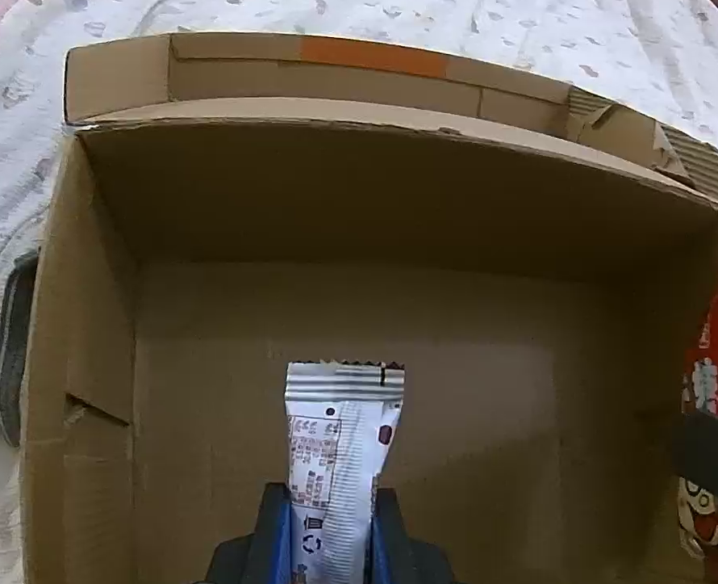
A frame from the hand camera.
Depth-wise, point (77, 106) or point (678, 400): which comes first?
A) point (77, 106)
B) point (678, 400)

A

Give me the range from the camera to point (429, 344).
A) 11.3 centimetres
B) 24.3 centimetres

B

Please report the distance between the lens and point (288, 146).
A) 29.6 centimetres
B) 16.1 centimetres

B

Depth to point (142, 455), please.
A) 19.7 centimetres
B) 35.2 centimetres

A

What's the as-the-crow-flies distance from point (288, 146) to point (678, 400)?
A) 13.4 centimetres
B) 7.9 centimetres
C) 22.5 centimetres

C

what is distance of point (477, 185) to the camera
A) 26.5 centimetres
B) 13.2 centimetres
C) 18.7 centimetres

C

Estimate the true distance between point (142, 455) and point (477, 185).
A) 18.1 centimetres
B) 119.9 centimetres
C) 63.9 centimetres
D) 34.0 centimetres

A

